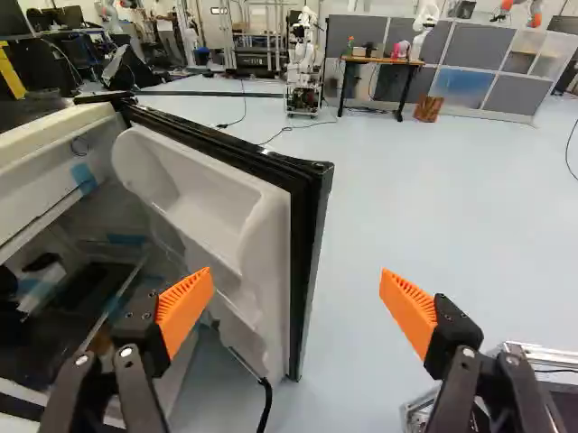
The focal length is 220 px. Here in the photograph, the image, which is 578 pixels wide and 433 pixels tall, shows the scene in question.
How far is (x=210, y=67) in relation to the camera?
21.445ft

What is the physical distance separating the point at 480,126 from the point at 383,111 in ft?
4.734

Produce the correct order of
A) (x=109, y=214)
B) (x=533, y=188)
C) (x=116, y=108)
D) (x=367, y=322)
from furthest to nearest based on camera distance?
1. (x=533, y=188)
2. (x=367, y=322)
3. (x=109, y=214)
4. (x=116, y=108)

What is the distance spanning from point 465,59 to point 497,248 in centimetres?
329.5

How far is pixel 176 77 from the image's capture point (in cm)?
573.0

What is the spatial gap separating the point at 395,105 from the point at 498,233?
2965mm

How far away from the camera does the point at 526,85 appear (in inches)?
120.47

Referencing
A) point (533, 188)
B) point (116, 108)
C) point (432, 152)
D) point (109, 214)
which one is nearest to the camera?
point (116, 108)

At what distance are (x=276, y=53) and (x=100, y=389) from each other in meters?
6.833

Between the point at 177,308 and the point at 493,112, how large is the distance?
4.940 meters

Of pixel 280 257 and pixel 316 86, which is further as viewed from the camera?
pixel 316 86

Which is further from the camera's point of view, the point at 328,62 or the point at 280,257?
the point at 328,62

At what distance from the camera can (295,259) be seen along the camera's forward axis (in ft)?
0.996

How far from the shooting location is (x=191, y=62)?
7413 millimetres

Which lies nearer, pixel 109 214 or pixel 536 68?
pixel 109 214

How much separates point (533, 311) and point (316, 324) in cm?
105.9

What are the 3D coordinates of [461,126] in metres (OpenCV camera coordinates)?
(2.442, -1.499, 3.169)

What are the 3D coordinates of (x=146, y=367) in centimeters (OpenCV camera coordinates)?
(-7.1, 6.6, 9.9)

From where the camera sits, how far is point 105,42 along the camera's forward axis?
4675mm

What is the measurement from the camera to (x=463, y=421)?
76 millimetres

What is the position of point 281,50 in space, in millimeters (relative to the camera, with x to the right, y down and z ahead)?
(-426, -4431, 5346)

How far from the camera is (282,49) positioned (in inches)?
210.44

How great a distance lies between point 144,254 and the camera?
2.250 feet
